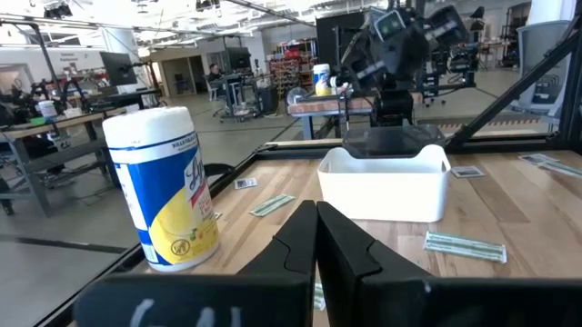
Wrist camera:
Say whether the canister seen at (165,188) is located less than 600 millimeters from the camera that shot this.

Yep

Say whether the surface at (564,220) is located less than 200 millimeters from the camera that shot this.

Nope

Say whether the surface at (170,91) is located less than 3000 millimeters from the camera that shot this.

Nope

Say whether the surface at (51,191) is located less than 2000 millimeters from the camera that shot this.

Nope

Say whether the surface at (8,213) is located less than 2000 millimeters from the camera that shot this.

Nope

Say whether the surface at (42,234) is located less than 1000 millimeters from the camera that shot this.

Nope

